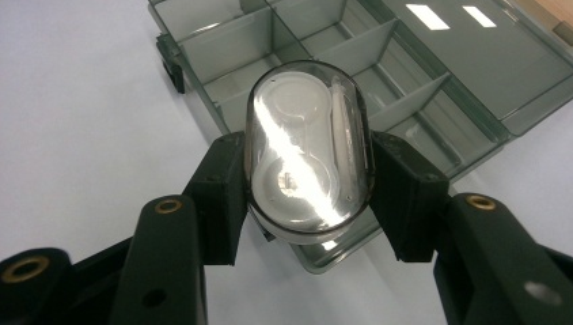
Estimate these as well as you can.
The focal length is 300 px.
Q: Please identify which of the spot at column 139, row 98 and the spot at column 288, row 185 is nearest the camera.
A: When the spot at column 139, row 98 and the spot at column 288, row 185 are compared by distance to the camera, the closer is the spot at column 288, row 185.
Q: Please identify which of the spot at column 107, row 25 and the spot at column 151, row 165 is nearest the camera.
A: When the spot at column 107, row 25 and the spot at column 151, row 165 are compared by distance to the camera, the closer is the spot at column 151, row 165.
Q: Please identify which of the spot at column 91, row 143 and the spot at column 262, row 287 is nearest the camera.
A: When the spot at column 91, row 143 and the spot at column 262, row 287 are compared by distance to the camera, the closer is the spot at column 262, row 287.
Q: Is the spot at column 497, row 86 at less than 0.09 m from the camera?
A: No.
